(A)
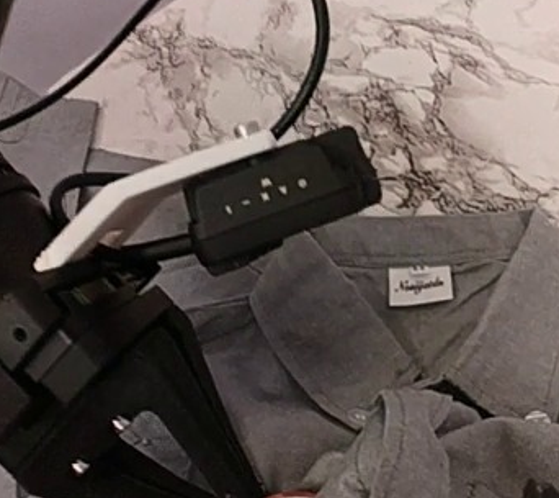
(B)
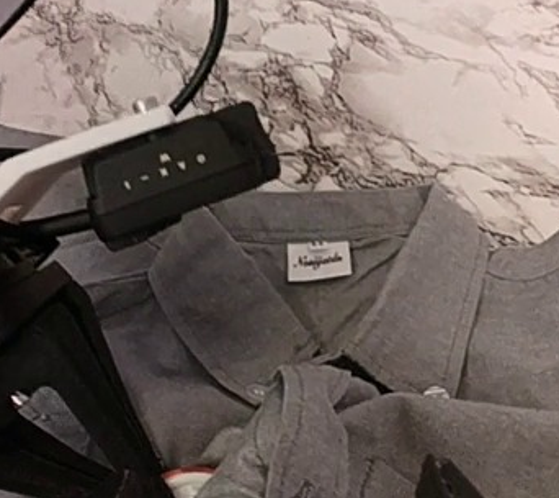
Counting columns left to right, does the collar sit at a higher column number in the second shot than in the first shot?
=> no
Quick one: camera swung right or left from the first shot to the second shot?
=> right
